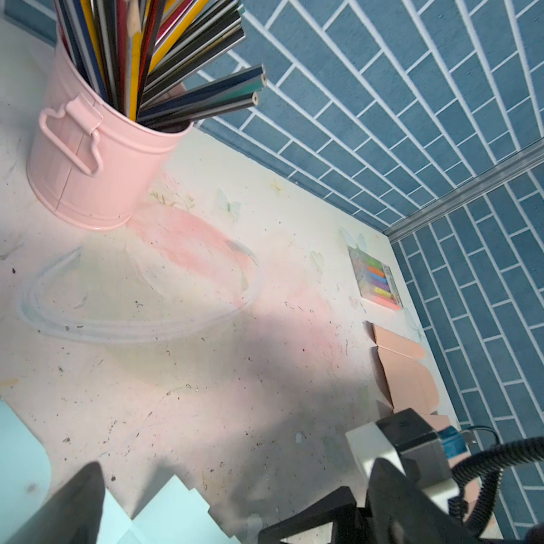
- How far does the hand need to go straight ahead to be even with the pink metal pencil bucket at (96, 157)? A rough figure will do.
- 0.16 metres.
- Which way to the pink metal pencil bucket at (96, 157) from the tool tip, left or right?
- Left.
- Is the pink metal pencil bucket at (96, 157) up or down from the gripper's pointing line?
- Up.
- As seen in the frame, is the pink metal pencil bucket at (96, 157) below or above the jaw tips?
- Above.
